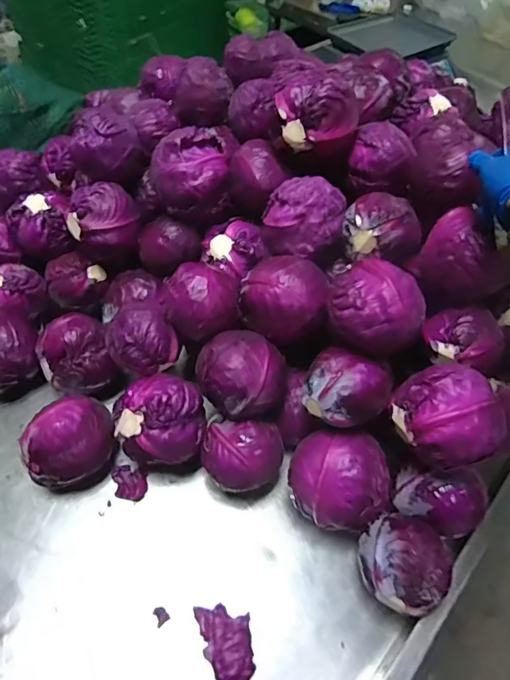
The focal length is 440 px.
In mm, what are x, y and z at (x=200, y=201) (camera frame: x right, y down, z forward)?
(-76, -191, 595)

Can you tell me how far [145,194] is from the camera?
0.693 m

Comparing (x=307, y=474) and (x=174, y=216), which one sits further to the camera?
(x=174, y=216)

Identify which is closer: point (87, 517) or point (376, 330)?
point (376, 330)

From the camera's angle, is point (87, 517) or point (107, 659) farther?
point (87, 517)

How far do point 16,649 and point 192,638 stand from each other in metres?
0.198

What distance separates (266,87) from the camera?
644mm

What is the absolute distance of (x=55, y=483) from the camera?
542 millimetres

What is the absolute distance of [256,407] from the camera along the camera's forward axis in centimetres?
53.3

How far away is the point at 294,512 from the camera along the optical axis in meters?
0.585

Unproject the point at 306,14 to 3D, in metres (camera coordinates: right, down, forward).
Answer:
(0.185, -1.178, 1.550)

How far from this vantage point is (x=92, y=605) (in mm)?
515

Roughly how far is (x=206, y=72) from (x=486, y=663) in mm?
1472

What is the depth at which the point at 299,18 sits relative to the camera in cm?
157.6

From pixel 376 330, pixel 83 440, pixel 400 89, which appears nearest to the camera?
pixel 376 330

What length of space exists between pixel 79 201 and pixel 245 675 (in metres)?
0.631

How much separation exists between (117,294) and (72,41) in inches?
79.54

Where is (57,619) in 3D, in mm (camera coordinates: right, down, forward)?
(-228, 322, 508)

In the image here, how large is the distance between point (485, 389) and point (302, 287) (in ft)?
0.762

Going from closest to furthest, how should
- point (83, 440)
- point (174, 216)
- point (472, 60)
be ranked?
point (83, 440) → point (174, 216) → point (472, 60)

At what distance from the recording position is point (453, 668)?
114.7 centimetres

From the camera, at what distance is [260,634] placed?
19.94 inches

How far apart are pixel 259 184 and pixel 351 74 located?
0.289 meters
